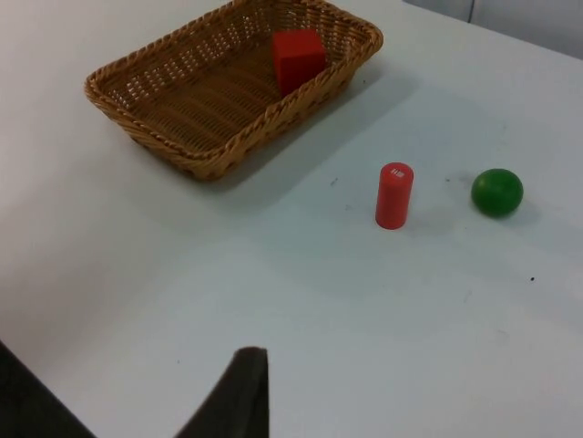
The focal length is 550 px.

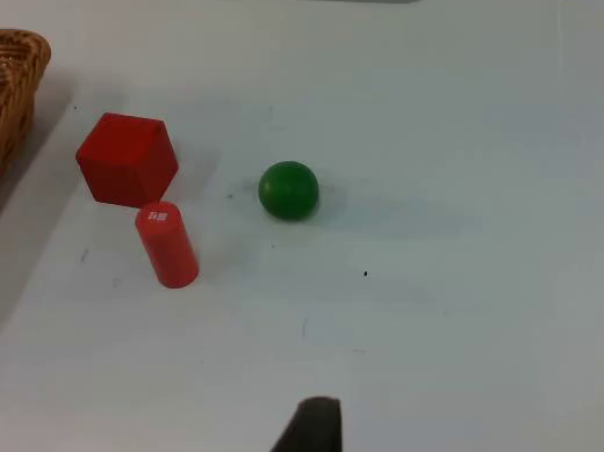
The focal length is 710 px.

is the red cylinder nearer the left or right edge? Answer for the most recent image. left
